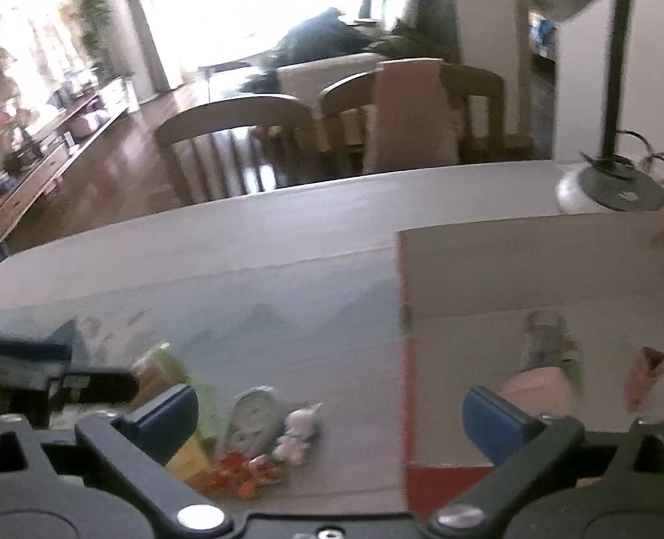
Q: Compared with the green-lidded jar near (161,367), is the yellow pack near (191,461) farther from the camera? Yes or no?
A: No.
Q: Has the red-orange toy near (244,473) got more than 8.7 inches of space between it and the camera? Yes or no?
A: Yes.
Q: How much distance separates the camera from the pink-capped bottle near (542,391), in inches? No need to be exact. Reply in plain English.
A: 11 inches.
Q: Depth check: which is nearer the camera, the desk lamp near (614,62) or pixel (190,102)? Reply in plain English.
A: The desk lamp near (614,62) is nearer the lens.
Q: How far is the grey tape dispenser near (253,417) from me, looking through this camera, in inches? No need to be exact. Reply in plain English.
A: 14 inches.
